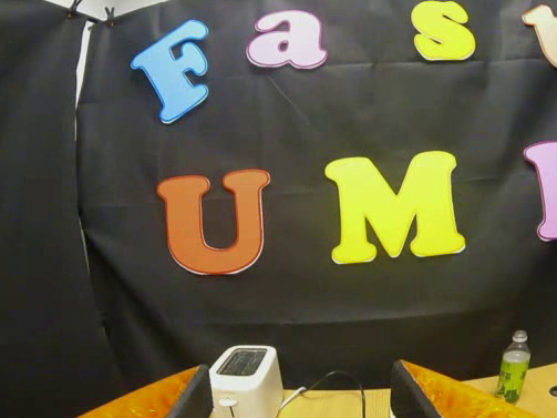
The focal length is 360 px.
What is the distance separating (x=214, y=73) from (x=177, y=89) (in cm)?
11.7

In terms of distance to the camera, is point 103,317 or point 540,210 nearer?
point 540,210

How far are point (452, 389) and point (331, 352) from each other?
81.7 cm

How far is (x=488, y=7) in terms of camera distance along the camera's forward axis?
0.773m

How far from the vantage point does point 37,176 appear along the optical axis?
0.805 metres

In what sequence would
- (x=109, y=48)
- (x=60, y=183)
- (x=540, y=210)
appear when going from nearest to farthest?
(x=540, y=210), (x=60, y=183), (x=109, y=48)

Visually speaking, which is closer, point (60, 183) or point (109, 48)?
point (60, 183)

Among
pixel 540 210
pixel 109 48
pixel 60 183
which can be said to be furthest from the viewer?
pixel 109 48

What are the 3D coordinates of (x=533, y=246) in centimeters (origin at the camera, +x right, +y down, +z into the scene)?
(65.6, 10.8, 74.1)

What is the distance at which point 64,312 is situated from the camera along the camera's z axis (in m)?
0.806

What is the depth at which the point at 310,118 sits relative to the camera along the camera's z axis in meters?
0.890

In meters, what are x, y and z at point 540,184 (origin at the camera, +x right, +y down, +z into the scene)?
(0.682, -0.078, 0.741)

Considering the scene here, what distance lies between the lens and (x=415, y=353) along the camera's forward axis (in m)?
0.803

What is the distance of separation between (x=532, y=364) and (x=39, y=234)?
1.409 m

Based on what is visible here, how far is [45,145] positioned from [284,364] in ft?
3.127

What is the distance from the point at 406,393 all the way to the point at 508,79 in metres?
0.995

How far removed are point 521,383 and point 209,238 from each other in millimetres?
837

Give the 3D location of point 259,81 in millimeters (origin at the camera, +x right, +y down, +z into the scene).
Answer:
(-56, -395, 914)

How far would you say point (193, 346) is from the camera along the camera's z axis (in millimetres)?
910

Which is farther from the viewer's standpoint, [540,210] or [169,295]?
[169,295]

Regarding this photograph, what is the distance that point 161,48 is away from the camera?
3.169 feet

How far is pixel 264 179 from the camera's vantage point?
899 mm

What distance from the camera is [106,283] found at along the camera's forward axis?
37.41 inches
